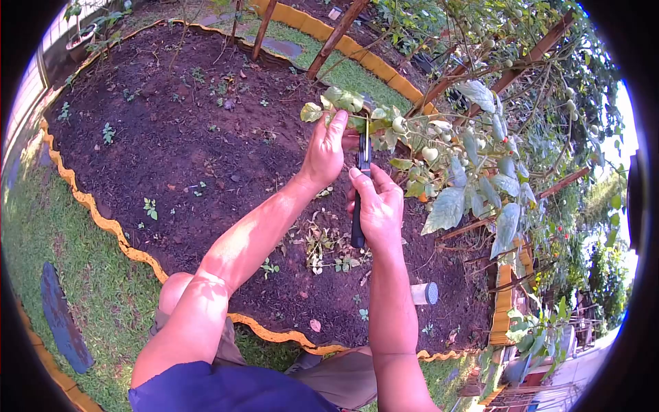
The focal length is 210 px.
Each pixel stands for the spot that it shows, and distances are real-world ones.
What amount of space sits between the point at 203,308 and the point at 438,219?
28.8 centimetres

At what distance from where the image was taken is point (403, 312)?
0.287m

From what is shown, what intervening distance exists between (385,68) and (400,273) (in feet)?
5.476

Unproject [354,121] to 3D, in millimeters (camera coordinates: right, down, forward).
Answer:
(49, -121, 299)

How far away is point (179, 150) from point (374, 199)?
656 mm

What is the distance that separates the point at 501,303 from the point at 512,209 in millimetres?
2626

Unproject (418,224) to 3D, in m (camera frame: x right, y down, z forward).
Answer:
(0.496, 0.117, 1.002)

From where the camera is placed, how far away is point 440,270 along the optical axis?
1.070 metres

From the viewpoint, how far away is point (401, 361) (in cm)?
25.7

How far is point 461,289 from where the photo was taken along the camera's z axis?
103.6 cm

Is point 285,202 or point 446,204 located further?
point 285,202

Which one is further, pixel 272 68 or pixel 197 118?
pixel 272 68

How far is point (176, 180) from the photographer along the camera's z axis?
55.2 centimetres

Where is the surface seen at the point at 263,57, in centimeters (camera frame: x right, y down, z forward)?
(-28.9, -70.7, 82.7)

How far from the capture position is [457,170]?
0.429 ft

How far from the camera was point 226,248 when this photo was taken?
300mm

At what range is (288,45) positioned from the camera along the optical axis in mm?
1137

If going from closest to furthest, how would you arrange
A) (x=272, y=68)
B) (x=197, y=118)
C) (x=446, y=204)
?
1. (x=446, y=204)
2. (x=197, y=118)
3. (x=272, y=68)

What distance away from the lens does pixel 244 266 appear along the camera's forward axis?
0.315 meters

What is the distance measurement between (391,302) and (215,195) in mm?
557

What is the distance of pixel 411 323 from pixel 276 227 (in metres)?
0.278

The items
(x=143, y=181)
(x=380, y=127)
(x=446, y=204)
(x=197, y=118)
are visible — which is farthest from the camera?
(x=197, y=118)

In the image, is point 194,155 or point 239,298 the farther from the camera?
point 194,155
